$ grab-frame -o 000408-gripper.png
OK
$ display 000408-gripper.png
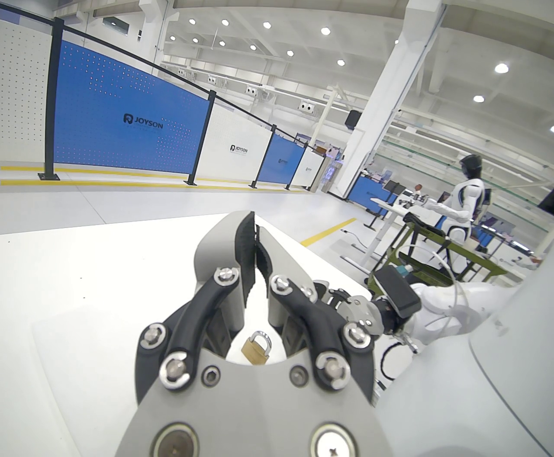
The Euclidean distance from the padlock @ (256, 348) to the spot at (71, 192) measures 2.0 m.
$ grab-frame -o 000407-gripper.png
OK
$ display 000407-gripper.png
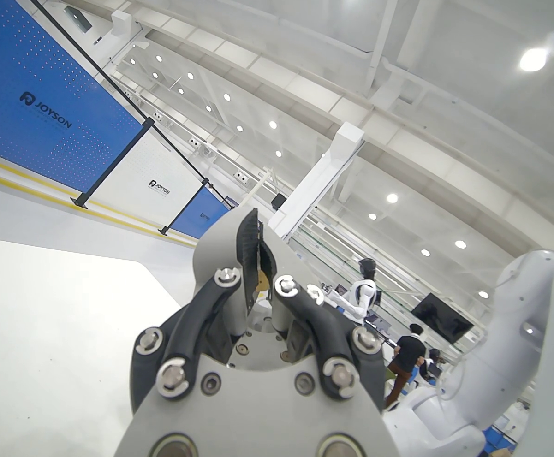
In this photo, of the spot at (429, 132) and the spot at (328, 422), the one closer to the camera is the spot at (328, 422).
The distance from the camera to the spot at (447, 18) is 3.4 m.
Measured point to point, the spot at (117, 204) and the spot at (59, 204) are 0.7 m apart.
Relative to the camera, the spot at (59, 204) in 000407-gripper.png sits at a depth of 1.8 m.
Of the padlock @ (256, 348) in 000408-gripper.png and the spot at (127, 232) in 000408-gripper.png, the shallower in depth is the padlock @ (256, 348) in 000408-gripper.png.
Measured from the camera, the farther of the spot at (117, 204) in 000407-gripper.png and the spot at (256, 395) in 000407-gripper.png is the spot at (117, 204) in 000407-gripper.png.
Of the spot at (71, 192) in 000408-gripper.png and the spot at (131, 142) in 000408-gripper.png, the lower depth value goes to the spot at (71, 192) in 000408-gripper.png.
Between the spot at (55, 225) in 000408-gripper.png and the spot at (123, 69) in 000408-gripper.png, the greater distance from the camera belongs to the spot at (123, 69) in 000408-gripper.png.
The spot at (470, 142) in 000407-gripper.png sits 4.9 m from the camera.
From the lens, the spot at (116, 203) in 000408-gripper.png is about 1.7 m away.
